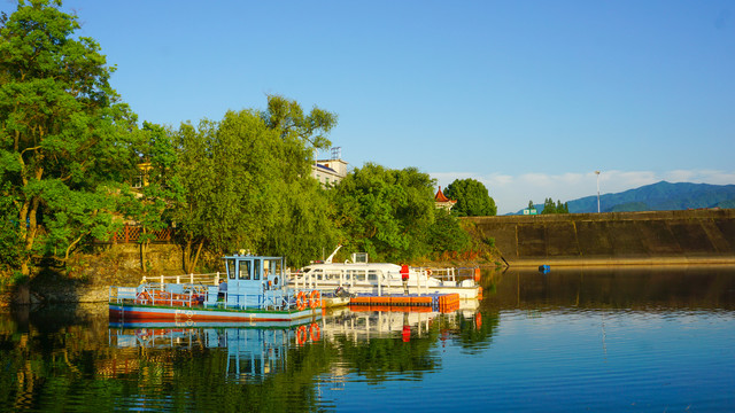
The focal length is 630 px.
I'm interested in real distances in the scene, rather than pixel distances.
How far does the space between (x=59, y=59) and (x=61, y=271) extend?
1553 centimetres

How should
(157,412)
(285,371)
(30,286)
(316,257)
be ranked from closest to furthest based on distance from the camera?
1. (157,412)
2. (285,371)
3. (30,286)
4. (316,257)

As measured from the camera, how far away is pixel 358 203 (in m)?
72.3

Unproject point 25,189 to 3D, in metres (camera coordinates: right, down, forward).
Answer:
(-22.64, -1.10, 41.97)

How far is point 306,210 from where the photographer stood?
174 feet

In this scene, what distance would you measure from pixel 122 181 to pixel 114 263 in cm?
652

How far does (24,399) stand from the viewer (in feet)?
61.3

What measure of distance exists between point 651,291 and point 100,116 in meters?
44.9

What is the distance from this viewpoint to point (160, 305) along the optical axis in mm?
36188

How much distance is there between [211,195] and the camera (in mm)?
49031

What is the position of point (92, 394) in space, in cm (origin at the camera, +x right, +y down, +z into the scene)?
(-846, 577, 1947)

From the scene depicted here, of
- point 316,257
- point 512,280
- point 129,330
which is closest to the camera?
point 129,330

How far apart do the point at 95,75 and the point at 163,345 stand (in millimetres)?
27271

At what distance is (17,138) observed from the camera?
43.3m

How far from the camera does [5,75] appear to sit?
44188 millimetres

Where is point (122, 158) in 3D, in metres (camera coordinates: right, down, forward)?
(-17.54, -3.41, 45.31)

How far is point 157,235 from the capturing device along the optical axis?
185ft

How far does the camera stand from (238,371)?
22703 mm

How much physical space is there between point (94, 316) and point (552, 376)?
29.6m

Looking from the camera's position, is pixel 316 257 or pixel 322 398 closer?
pixel 322 398

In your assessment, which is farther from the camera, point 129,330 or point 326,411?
point 129,330

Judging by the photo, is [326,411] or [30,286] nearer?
[326,411]

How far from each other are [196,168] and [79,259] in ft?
37.1
